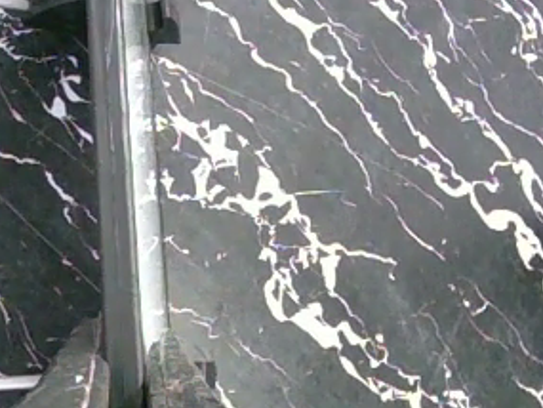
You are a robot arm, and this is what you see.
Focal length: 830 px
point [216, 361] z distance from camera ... 36.0 centimetres
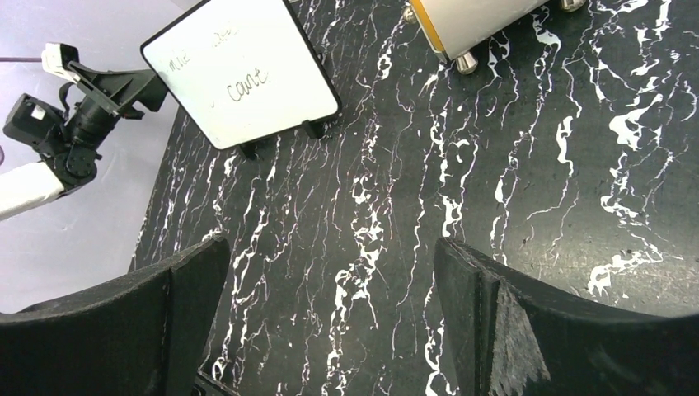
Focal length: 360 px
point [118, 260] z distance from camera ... 81.3 centimetres
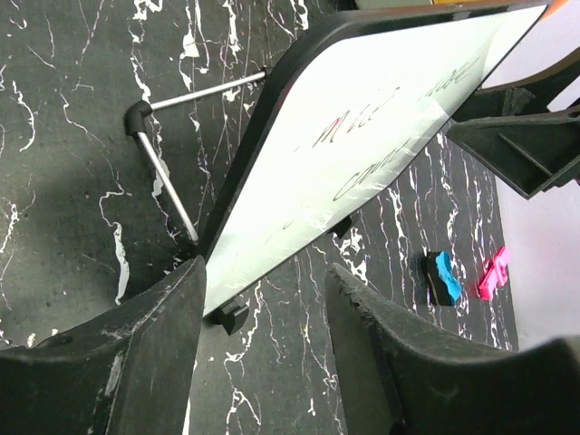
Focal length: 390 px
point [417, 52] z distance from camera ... 17.5 centimetres
